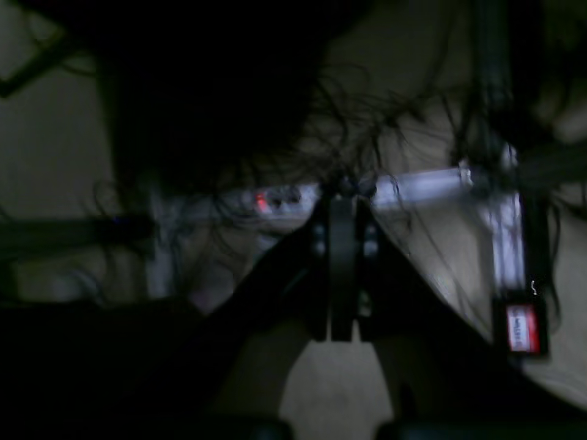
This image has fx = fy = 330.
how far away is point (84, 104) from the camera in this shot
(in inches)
The estimated depth of point (84, 104) from the camera is 32.5in.
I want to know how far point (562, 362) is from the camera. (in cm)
The range from the camera to point (562, 362) is 55.3cm.
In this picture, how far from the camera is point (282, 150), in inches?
In camera coordinates, point (282, 150) has a depth of 26.9in.
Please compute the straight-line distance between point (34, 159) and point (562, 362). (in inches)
In the real scene, point (34, 159) and point (562, 362) are separated by 48.6in, point to point.
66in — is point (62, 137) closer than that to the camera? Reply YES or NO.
YES
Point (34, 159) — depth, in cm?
The depth of point (34, 159) is 88.0cm.
